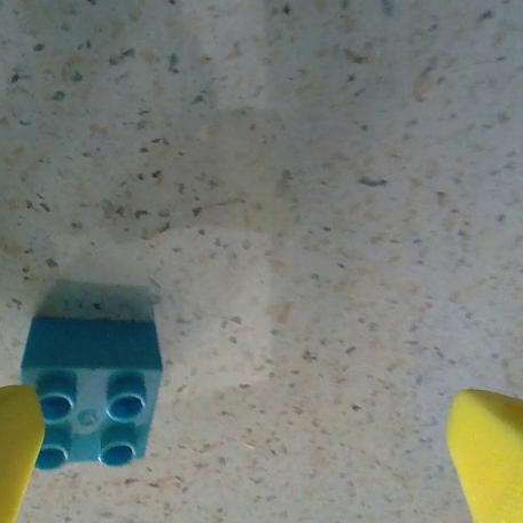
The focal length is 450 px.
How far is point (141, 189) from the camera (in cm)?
10.4
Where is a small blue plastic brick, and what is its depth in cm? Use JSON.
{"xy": [93, 371], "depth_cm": 10.1}
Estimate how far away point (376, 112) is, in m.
0.111
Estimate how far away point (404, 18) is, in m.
0.102
